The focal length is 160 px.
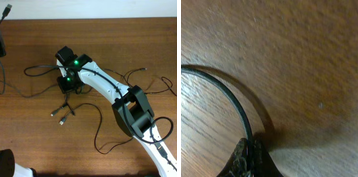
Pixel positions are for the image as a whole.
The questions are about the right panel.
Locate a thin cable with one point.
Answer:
[237, 106]

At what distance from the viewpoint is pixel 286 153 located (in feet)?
0.306

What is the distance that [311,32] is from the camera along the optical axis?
0.075m

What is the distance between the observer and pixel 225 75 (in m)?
0.092

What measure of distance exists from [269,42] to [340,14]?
0.108 feet

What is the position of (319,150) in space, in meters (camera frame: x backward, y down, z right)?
(-0.087, 0.033, 0.026)

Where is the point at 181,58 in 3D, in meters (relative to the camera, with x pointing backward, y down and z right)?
(-0.097, -0.020, -0.057)

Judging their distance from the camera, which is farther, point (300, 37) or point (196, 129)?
point (196, 129)

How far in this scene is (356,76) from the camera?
0.075 metres

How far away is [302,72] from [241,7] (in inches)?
1.79

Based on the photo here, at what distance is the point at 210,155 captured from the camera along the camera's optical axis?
11.0 centimetres

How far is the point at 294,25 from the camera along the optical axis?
7.6cm

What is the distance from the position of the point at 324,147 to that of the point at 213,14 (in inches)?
3.66

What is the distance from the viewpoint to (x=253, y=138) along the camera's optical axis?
9.7 centimetres

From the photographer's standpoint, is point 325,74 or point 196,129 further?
point 196,129

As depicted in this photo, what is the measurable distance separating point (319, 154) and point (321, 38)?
0.059 metres

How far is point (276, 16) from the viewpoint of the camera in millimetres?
77
